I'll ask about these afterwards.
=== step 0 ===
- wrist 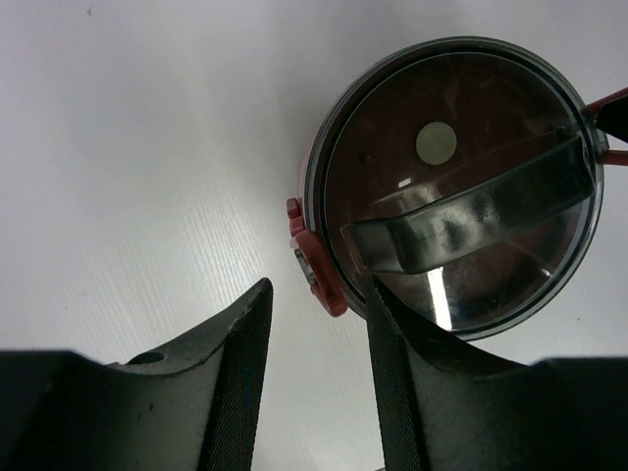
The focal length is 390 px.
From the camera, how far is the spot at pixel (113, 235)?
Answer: 13.3 inches
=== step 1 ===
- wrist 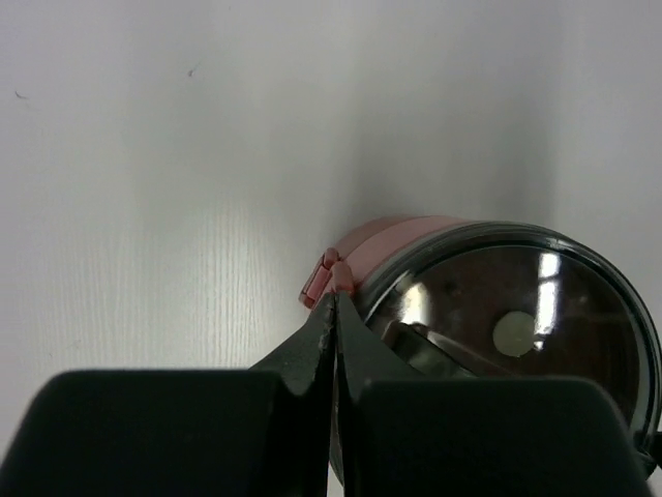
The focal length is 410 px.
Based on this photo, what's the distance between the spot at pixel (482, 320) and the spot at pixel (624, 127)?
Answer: 10.7 inches
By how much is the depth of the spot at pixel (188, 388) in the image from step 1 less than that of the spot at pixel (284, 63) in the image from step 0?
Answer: 11.5 inches
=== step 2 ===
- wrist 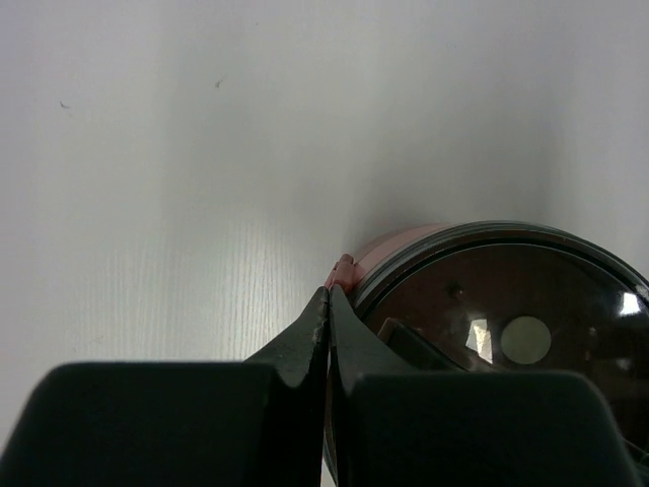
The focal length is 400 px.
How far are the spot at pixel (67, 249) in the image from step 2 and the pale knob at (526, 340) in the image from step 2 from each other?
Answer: 13.7 inches
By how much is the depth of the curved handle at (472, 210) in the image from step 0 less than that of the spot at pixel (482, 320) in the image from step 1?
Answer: 1.3 inches
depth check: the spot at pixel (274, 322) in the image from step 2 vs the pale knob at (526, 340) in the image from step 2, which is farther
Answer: the spot at pixel (274, 322) in the image from step 2
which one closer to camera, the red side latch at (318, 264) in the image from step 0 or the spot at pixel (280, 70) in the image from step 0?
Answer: the red side latch at (318, 264) in the image from step 0
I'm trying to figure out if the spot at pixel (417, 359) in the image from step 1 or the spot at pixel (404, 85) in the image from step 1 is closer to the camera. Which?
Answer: the spot at pixel (417, 359) in the image from step 1
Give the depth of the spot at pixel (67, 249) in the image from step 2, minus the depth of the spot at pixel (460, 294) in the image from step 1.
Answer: 6.4 inches
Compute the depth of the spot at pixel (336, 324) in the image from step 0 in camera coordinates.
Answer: 14.6 inches
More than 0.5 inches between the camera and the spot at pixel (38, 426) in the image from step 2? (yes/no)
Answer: yes
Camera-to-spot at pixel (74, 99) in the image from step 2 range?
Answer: 12.8 inches
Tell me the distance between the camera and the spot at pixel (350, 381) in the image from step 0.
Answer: 15.1 inches
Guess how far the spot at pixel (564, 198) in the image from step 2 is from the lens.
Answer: 12.6 inches
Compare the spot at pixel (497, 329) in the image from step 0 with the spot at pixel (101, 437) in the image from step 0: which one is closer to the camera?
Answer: the spot at pixel (101, 437) in the image from step 0
